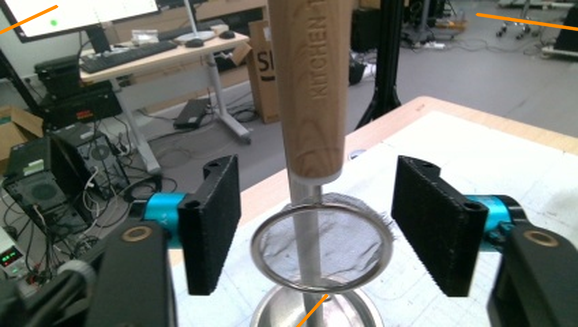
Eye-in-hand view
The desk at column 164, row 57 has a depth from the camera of 1385 millimeters.
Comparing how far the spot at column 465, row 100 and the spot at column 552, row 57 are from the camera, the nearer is the spot at column 465, row 100.
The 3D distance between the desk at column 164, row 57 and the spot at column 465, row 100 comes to 2072 millimeters.
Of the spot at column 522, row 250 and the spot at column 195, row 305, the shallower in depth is the spot at column 522, row 250.
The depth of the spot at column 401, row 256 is 394 millimeters.
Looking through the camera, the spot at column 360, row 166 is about 559 millimeters away.
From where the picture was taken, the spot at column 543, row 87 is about 2235 millimeters away.
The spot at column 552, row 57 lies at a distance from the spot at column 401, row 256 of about 3412 millimeters.
